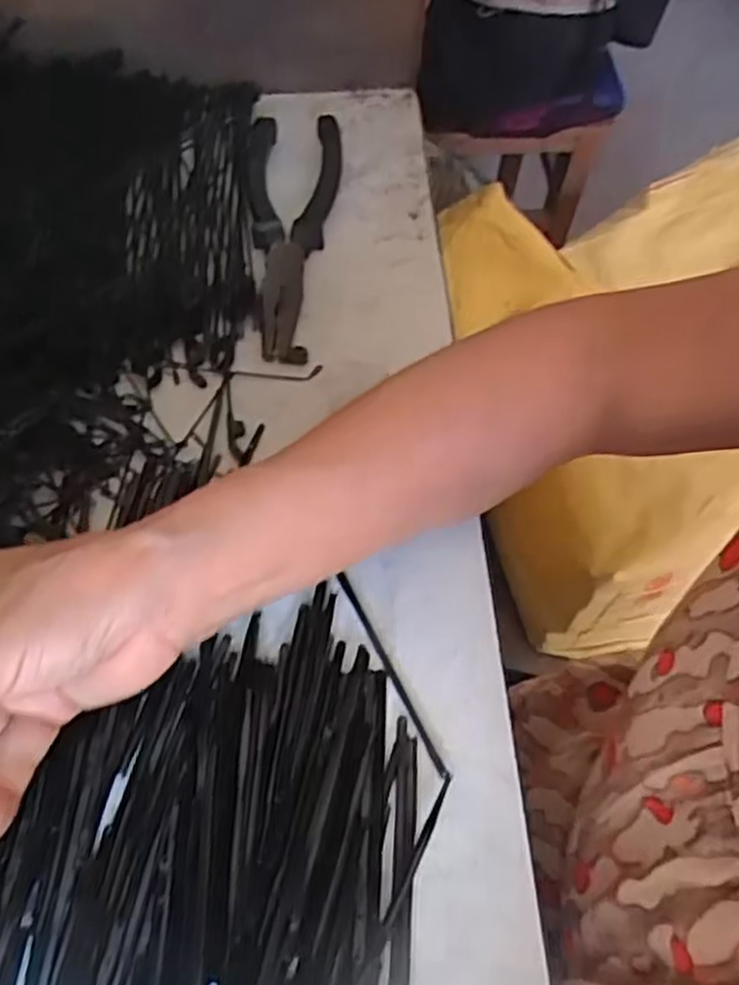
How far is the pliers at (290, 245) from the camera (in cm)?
45.7
